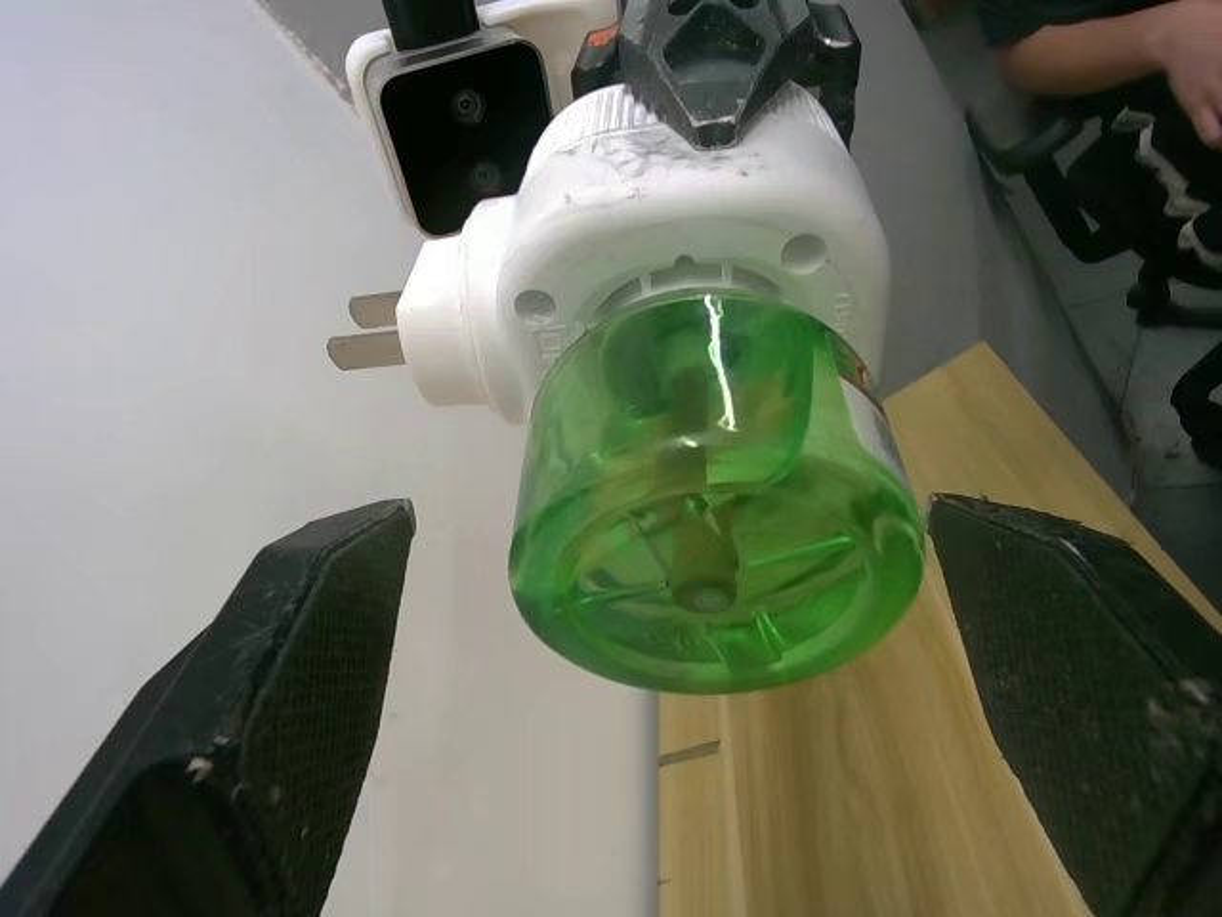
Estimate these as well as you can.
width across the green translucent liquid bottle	1.8 inches
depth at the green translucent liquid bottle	3.3 inches
